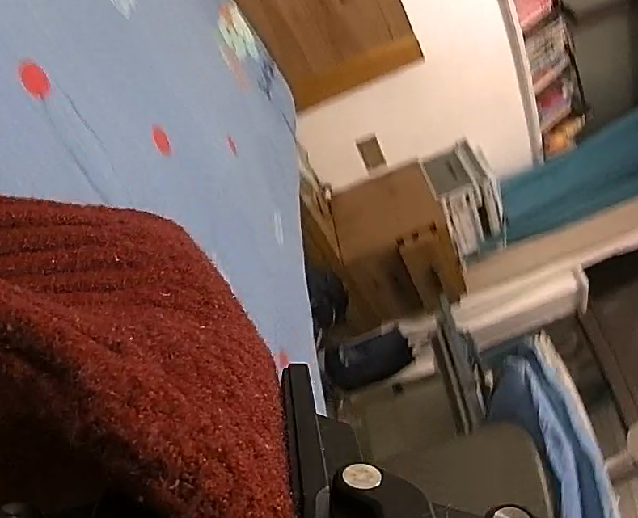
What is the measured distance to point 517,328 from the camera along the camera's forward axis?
227.7 cm

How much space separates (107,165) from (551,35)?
1979mm

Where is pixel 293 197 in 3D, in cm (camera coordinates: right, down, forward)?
(-7.0, -17.4, 141.9)

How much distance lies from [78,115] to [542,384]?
122.9 cm

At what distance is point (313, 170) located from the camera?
2134mm

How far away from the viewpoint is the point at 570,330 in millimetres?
2619

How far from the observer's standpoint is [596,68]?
6.830 feet

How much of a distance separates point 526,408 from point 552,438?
0.11 metres

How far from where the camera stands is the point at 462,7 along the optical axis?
1.71 metres

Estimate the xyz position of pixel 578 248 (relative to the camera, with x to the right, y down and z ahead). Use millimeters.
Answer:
(1274, -47, 2229)

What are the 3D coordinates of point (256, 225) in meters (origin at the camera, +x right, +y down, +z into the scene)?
(-0.133, -0.071, 1.072)

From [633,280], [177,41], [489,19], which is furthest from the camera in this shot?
[633,280]

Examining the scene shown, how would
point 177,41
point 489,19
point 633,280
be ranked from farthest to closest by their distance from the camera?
point 633,280 → point 489,19 → point 177,41

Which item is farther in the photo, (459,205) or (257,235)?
(459,205)

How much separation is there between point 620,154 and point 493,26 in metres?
1.06

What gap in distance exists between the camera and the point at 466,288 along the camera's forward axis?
7.338ft

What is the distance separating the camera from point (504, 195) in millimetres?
2265

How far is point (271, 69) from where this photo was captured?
5.483ft

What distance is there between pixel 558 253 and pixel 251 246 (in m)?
1.78

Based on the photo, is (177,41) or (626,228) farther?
(626,228)

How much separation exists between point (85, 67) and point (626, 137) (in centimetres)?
252.5

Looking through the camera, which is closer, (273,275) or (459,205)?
(273,275)

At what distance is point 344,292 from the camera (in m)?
2.11
